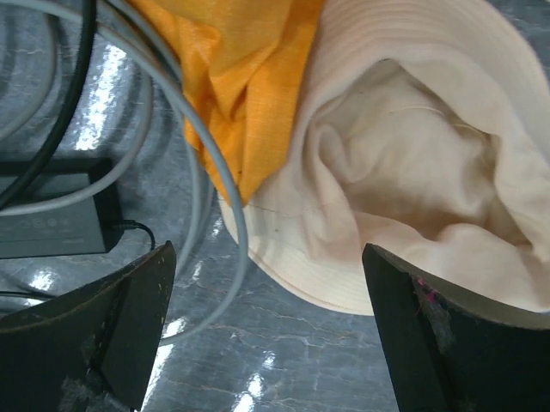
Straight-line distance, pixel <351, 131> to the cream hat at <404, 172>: 52 millimeters.
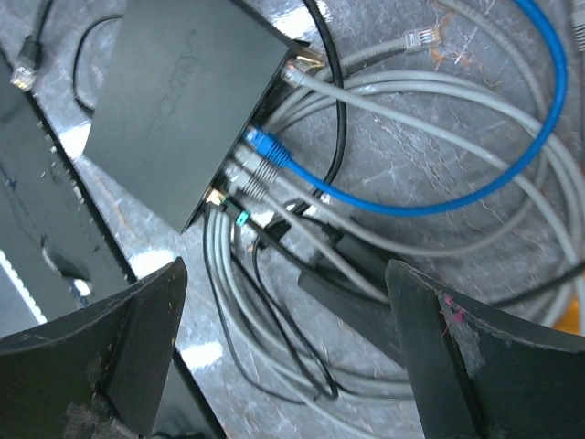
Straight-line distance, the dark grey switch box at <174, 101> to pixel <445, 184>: 196 millimeters.
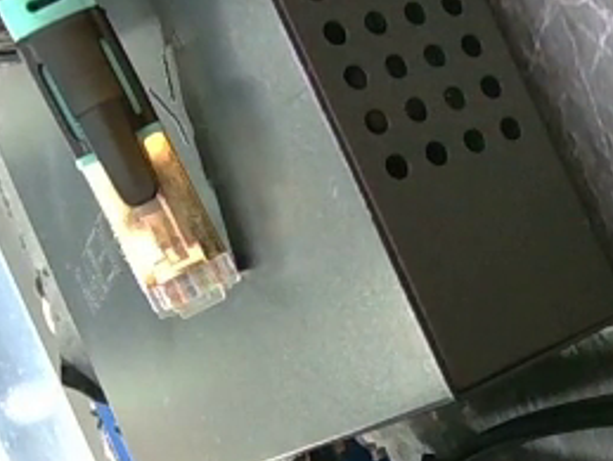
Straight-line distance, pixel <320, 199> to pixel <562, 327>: 29 millimeters.
